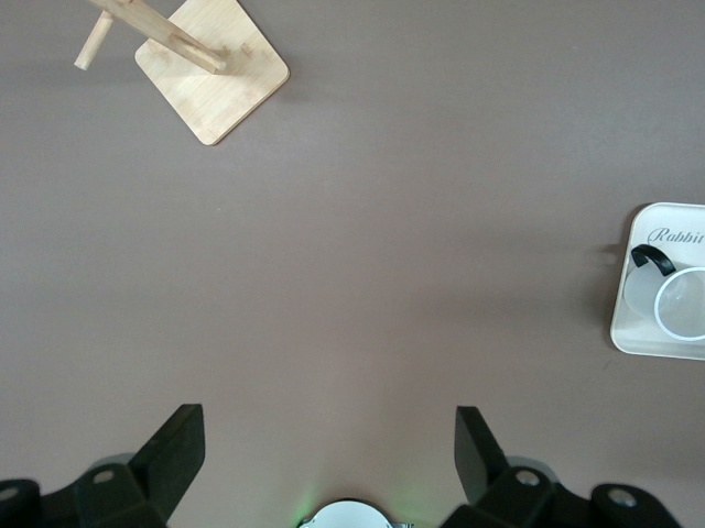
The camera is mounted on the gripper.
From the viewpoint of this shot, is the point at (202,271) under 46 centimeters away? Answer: no
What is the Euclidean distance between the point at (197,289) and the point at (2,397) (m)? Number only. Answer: 0.413
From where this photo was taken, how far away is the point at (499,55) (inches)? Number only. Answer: 22.3
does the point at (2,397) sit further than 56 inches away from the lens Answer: no
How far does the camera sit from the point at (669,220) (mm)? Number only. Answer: 586
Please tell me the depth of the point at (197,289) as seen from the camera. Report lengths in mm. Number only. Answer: 662
